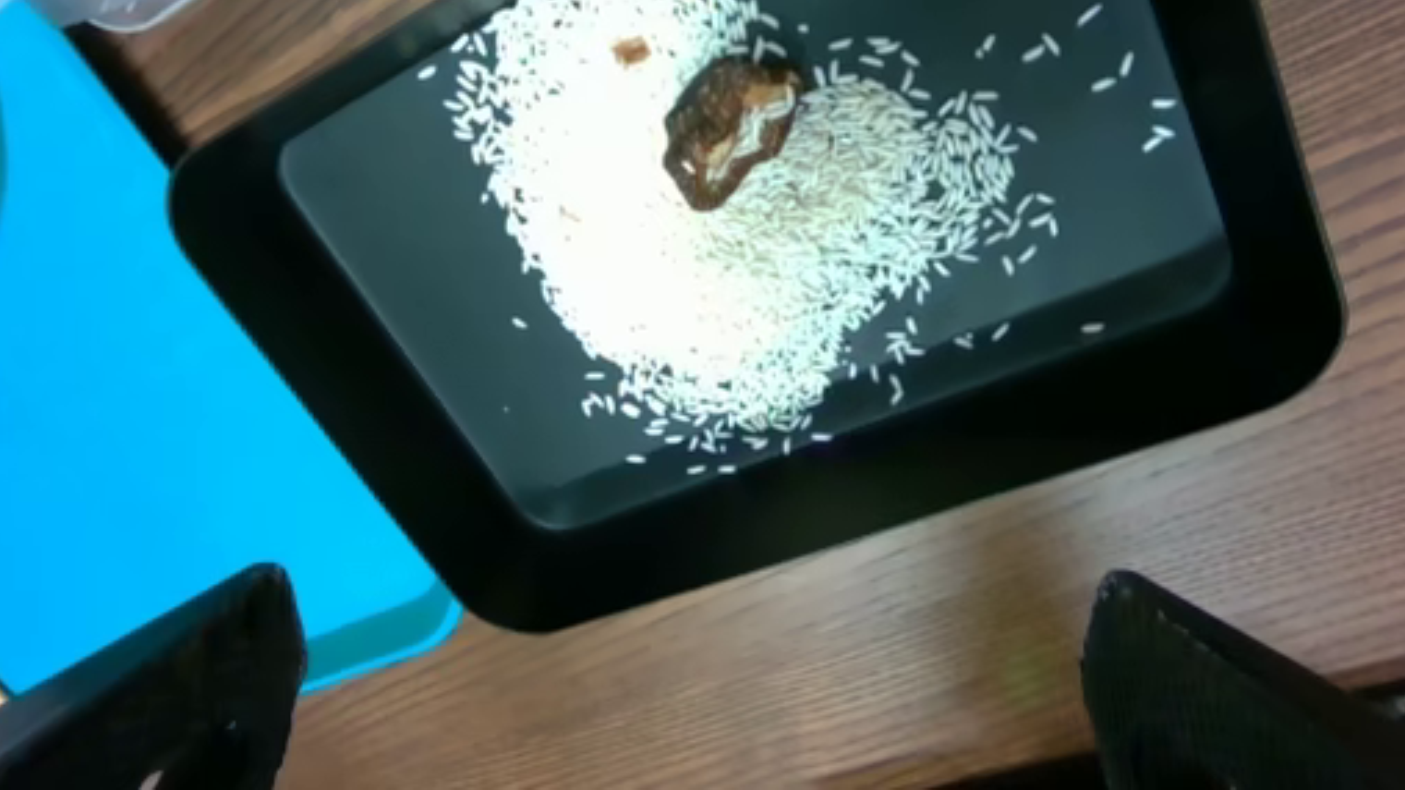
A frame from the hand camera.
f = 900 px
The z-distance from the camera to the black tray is two hundred forty-eight millimetres.
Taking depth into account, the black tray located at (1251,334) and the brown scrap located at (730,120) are one hundred fifty-six millimetres apart.
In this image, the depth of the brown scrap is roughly two hundred thirty-three millimetres.
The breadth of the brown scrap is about twenty-nine millimetres.
